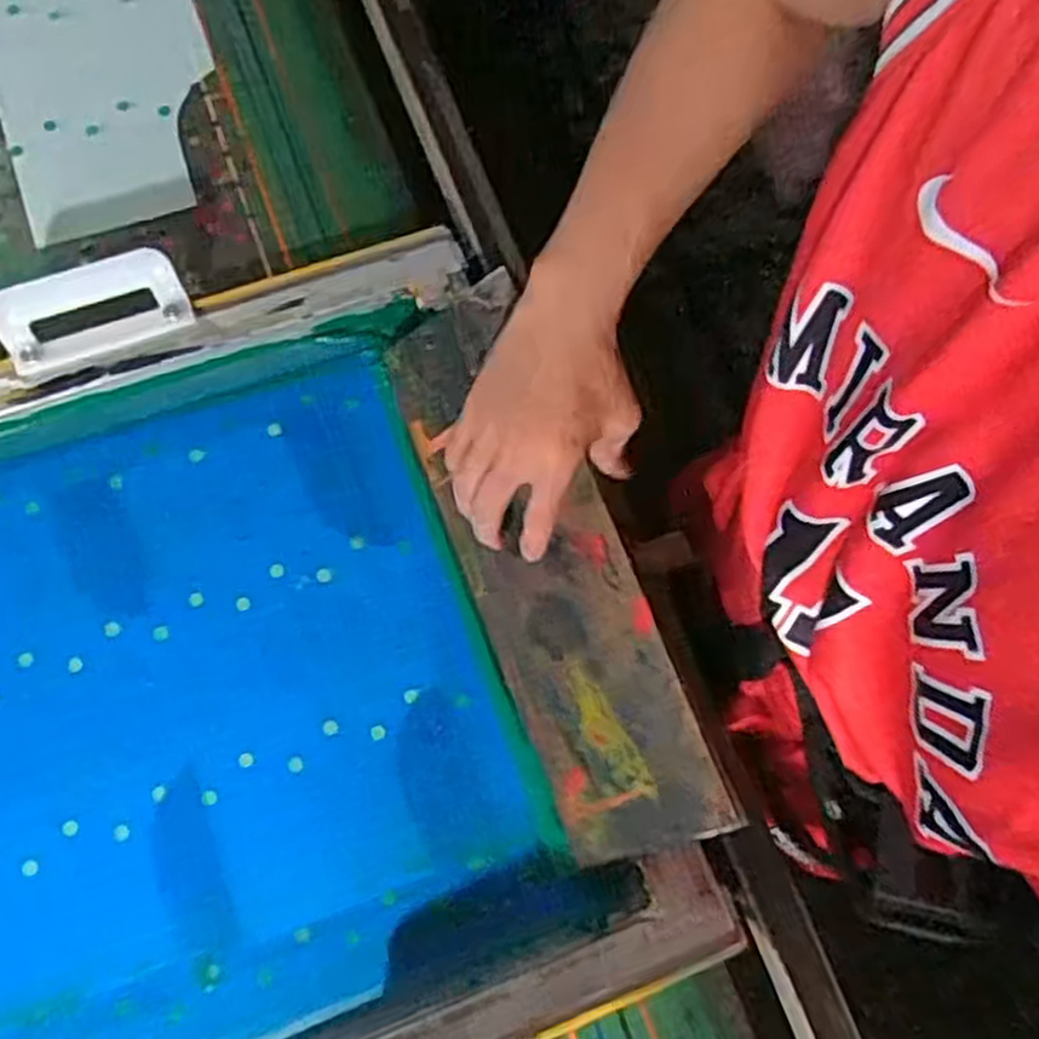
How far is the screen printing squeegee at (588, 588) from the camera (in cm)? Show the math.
Edges: (433, 314), (663, 846)
Actual size ≈ 37.2 cm
Size in pixels = √((663 − 433)² + (846 − 314)²) = 580 px
Focal length ≈ 910 px
Depth = focal length × actual size ÷ size in pixels = 910 × 37.2 ÷ 580 = 58.4 cm
